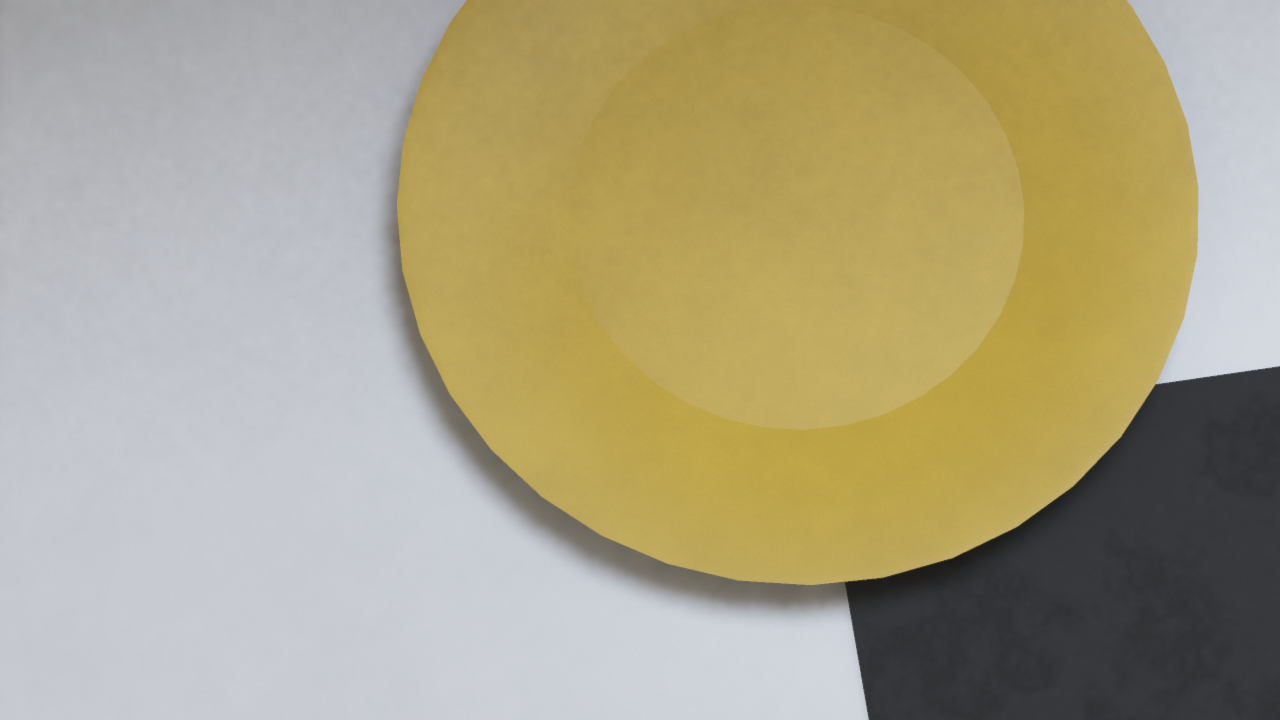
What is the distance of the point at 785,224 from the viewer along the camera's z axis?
1044mm

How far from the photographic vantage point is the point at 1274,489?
3.338ft

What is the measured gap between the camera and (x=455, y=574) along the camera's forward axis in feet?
3.326

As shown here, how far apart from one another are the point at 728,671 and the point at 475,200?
16.9 cm

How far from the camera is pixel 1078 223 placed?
1.037 m

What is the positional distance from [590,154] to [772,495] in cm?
12.9

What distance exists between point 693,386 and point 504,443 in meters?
0.063

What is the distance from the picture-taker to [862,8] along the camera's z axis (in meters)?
1.067

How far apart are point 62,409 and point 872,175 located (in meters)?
0.266

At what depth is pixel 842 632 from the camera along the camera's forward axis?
39.61 inches

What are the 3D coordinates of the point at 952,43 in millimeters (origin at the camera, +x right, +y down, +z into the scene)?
(100, -102, 1061)

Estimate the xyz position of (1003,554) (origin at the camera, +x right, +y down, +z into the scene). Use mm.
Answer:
(111, 60, 1012)

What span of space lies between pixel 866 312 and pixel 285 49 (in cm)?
20.8

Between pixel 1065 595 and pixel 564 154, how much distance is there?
8.30 inches

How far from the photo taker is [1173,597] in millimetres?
1007

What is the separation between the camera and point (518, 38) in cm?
105.6

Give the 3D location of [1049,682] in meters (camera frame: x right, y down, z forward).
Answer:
(0.124, 0.098, 0.999)

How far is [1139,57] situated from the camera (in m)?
1.047
